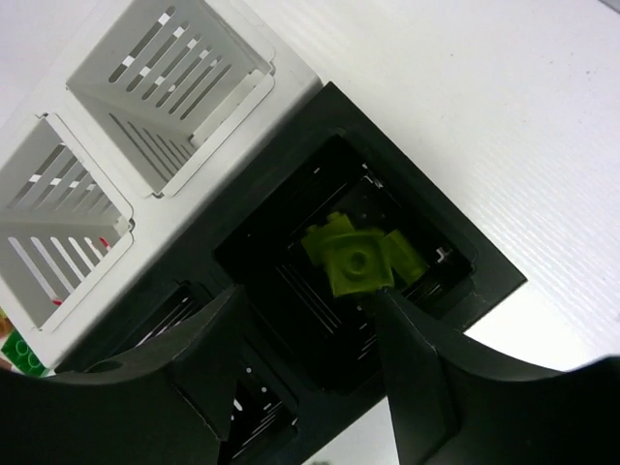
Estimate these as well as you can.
Between the spot at pixel (256, 57) and the spot at pixel (526, 46), the object deeper in the scene is the spot at pixel (526, 46).
Looking at the spot at pixel (233, 137) and the spot at pixel (6, 308), the one further back is the spot at pixel (6, 308).
Of the spot at pixel (246, 135) and the spot at pixel (491, 73), the one sitting further away is the spot at pixel (491, 73).
